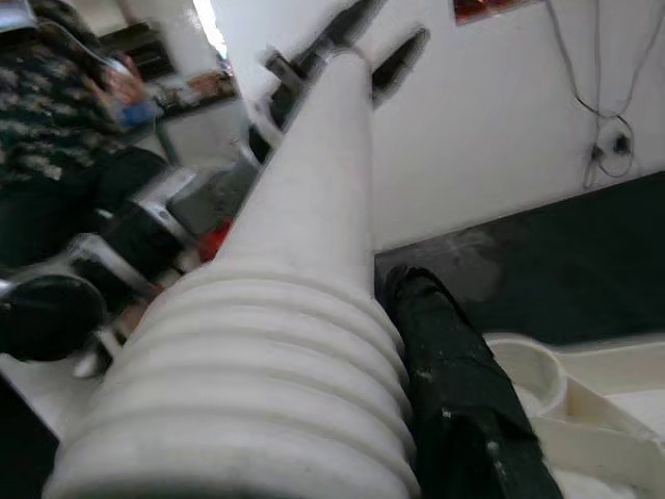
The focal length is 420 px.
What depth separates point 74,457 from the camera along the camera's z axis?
0.059 m

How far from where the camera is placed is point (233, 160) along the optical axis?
1.150 ft

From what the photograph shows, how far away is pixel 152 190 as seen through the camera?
0.358 metres

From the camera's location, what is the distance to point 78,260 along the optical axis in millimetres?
329

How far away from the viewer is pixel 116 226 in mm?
340

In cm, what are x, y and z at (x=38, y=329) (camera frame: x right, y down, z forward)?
(-21.5, 6.2, 30.8)

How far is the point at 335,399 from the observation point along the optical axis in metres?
0.061

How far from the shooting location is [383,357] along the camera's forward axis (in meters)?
0.068

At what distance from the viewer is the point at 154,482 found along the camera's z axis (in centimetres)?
5.4

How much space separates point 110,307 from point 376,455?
336 mm

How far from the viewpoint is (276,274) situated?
2.79 inches

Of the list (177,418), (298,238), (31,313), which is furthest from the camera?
(31,313)

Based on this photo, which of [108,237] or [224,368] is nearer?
[224,368]

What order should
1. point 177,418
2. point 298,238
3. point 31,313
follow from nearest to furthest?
point 177,418
point 298,238
point 31,313

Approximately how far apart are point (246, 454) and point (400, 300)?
4.1 centimetres

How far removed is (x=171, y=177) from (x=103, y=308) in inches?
4.89

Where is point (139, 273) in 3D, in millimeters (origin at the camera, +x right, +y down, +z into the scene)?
(-154, 23, 338)

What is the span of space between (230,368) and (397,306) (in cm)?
3.4

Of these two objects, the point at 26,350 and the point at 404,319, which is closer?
the point at 404,319

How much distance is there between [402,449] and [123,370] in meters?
0.046

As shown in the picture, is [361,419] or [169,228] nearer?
[361,419]

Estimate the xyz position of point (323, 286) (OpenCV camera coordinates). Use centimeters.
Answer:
(-0.1, 0.7, 6.9)
